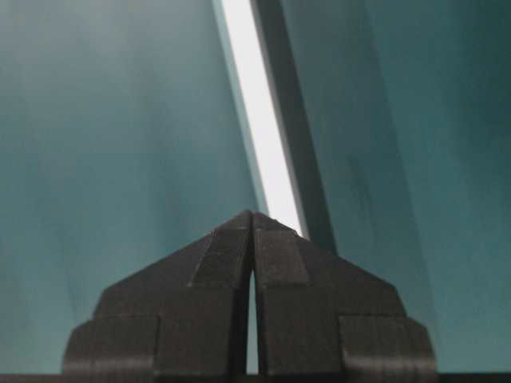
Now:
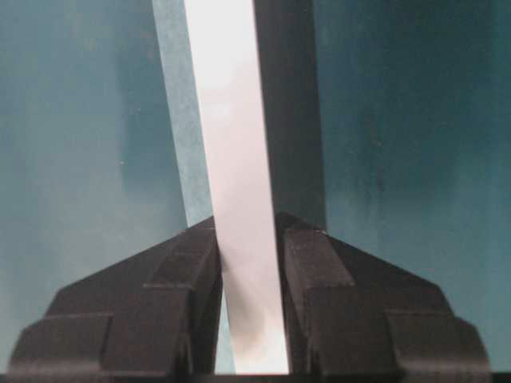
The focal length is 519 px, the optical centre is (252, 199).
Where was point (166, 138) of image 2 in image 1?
[248, 175]
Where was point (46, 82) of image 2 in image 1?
[188, 153]
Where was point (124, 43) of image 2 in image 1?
[225, 129]
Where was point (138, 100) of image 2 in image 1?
[233, 157]
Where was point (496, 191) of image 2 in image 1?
[434, 184]
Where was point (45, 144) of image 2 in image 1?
[187, 185]
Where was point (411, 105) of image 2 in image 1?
[375, 142]
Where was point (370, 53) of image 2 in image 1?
[348, 118]
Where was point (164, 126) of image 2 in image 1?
[246, 169]
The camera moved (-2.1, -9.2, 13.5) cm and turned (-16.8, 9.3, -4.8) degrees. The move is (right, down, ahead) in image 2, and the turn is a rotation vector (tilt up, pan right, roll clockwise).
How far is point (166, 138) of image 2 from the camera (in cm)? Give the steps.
Same point in image 1: (248, 175)
Lens distortion: small
Corrected for the turn = (248, 175) rotated by (16.8, -9.3, 4.8) degrees = (169, 10)
Parallax in y = 10 - 138 = -128 px
Pixels from centre = 10 - 199 = -189 px
Depth = (focal length * move down - pixels from centre * move ahead) / parallax = (519 * (-9.2) - (-189) * 13.5) / (-128) = (-4774.8 - (-2551.5)) / (-128) = -2223.3 / (-128) = 17.4 cm
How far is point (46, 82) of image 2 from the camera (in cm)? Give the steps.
Same point in image 1: (188, 153)
Lens distortion: small
Corrected for the turn = (188, 153) rotated by (16.8, -9.3, 4.8) degrees = (102, -24)
Parallax in y = -24 - 82 = -106 px
Pixels from centre = -24 - 199 = -223 px
Depth = (focal length * move down - pixels from centre * move ahead) / parallax = (519 * (-9.2) - (-223) * 13.5) / (-106) = (-4774.8 - (-3010.5)) / (-106) = -1764.3 / (-106) = 16.6 cm
